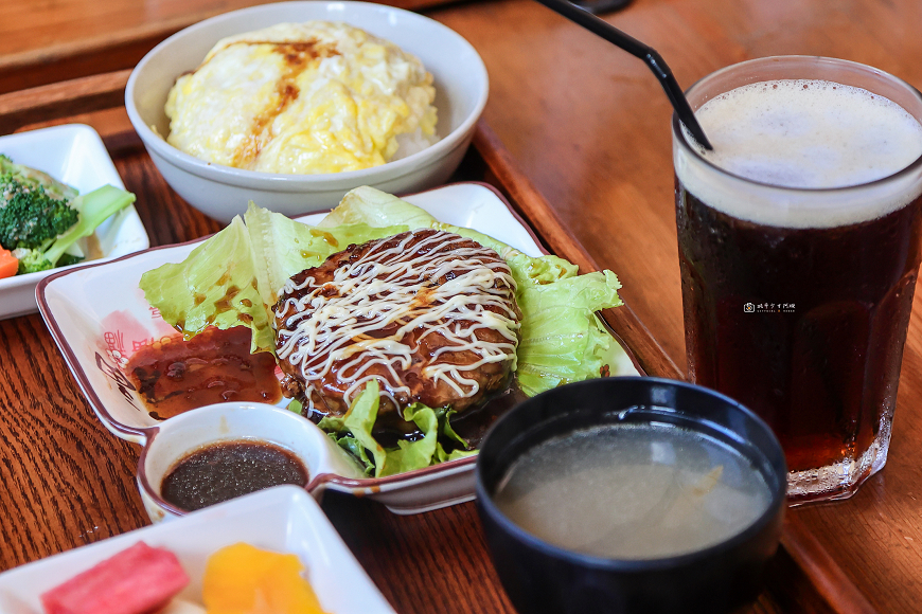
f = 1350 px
How wide is the hamburger steak patty, so I know how far to open the claw?
Answer: About 3.7 inches.
How long is the scrambled egg?
Answer: It's 5.0 inches long.
Which object has the greater depth, the scrambled egg or the miso soup?
Answer: It's the scrambled egg.
Distance of the small sauce dish at <231, 433> from the lens?
Answer: Approximately 19.5 inches.
What's the camera's distance to the hamburger steak patty?
Answer: Estimated at 20.4 inches.
Longest side of the miso soup — how long?
Answer: Somewhere around 3.3 inches.
Can u tell how long the small sauce dish at <231, 433> is
Answer: Around 2.9 inches, longest side.
